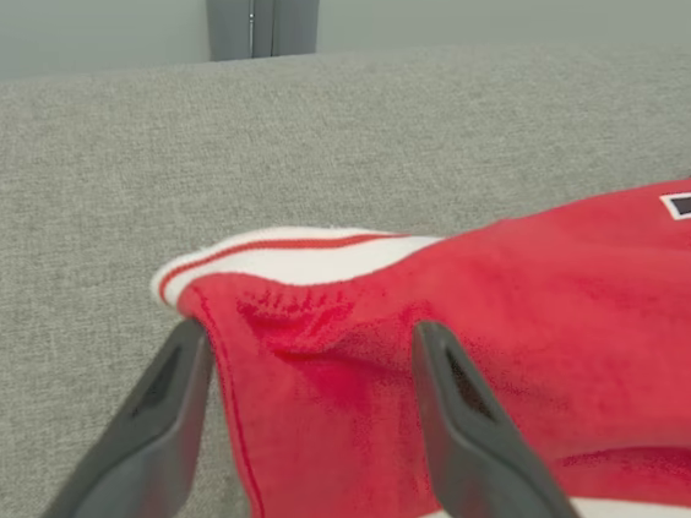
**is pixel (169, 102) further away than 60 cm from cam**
No

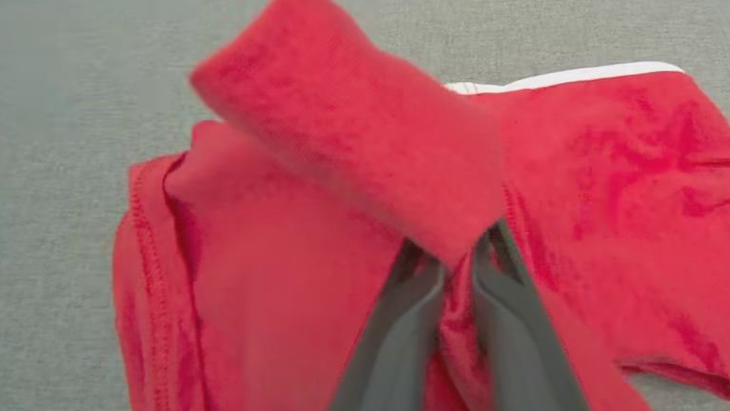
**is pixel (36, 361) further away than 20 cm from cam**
Yes

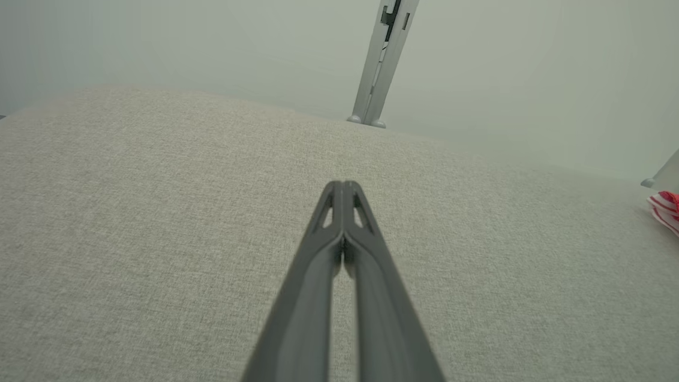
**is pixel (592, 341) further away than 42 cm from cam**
No

